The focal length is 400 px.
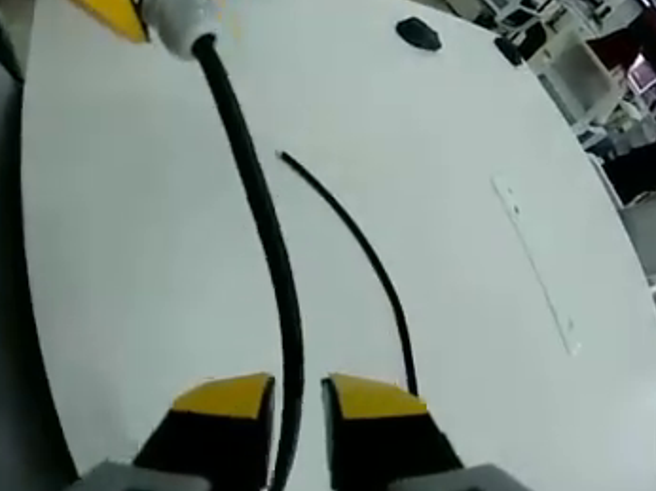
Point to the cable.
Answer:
(270, 256)

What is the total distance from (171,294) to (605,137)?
2.544m

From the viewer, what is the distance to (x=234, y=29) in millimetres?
416

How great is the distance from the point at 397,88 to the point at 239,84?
246mm

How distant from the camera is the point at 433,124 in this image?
532mm

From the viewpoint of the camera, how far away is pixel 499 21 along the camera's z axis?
2.291 m

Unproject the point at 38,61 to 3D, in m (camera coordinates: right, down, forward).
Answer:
(-0.269, -0.165, 0.271)

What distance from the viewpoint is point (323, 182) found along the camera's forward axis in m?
0.381

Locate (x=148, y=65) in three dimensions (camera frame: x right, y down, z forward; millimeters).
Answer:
(-175, -174, 334)

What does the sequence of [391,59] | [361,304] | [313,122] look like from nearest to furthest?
[361,304] → [313,122] → [391,59]

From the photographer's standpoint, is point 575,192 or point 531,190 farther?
point 575,192

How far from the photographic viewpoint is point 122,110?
0.301 m

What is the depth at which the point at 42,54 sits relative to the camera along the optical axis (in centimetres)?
27.6

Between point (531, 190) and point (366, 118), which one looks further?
point (531, 190)

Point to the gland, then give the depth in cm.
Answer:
(177, 14), 9.5 cm

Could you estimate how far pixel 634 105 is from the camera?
6.994ft

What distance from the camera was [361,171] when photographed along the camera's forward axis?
0.414m

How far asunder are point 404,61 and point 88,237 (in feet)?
1.732

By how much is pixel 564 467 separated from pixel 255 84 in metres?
0.597
